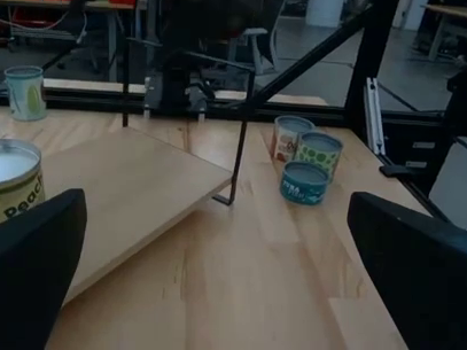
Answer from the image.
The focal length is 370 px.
I'm curious how wide the teal can @ (x=303, y=185) is. No need to be exact.
Answer:
2 in
